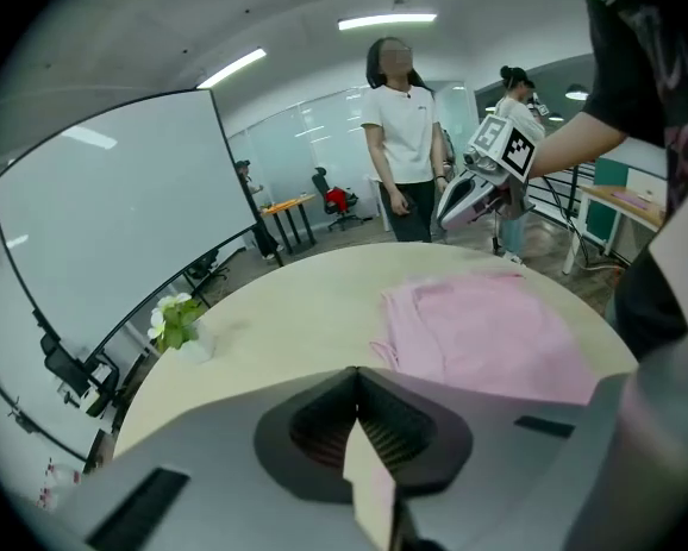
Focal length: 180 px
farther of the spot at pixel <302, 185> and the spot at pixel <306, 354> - The spot at pixel <302, 185>
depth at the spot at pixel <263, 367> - 262 millimeters
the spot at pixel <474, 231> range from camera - 1839 millimeters
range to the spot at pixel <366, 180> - 3004 millimeters
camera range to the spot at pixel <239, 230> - 960 millimeters
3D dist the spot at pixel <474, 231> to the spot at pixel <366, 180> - 2033 millimeters
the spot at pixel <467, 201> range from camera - 228 millimeters
